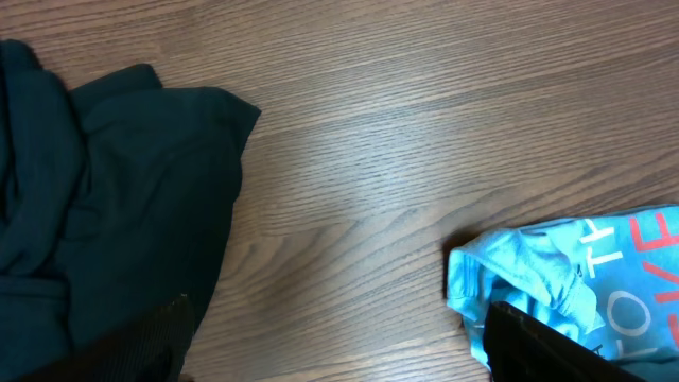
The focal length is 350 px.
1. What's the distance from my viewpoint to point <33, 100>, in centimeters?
Its depth is about 27 centimeters.
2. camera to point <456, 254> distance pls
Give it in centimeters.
30 centimeters from the camera.
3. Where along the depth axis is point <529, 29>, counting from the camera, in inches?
12 inches or so.
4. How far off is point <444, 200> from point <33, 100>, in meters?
Around 0.35 meters.
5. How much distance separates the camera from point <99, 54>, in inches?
I'd say 11 inches.
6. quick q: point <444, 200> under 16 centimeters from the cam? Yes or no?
No.
